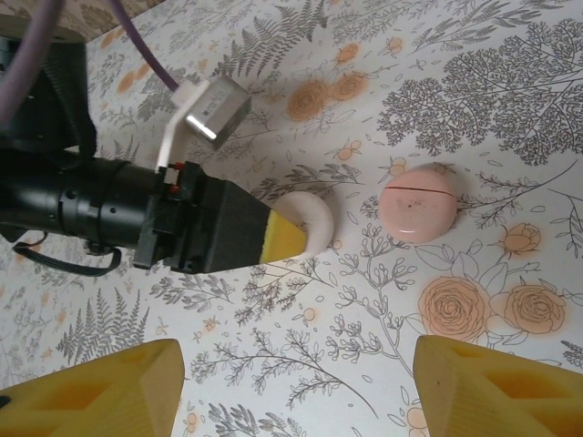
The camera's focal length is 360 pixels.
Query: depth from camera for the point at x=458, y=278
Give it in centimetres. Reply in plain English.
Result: Maybe 21.6 centimeters.
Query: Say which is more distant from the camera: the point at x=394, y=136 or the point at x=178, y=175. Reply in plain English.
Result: The more distant is the point at x=394, y=136.
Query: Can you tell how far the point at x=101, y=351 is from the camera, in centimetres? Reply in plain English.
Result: 36.6 centimeters from the camera.
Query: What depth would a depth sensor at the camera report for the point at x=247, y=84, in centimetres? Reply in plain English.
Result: 39.0 centimeters from the camera.
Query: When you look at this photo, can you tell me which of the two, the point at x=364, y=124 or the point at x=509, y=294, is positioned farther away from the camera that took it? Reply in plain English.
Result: The point at x=364, y=124 lies farther out.
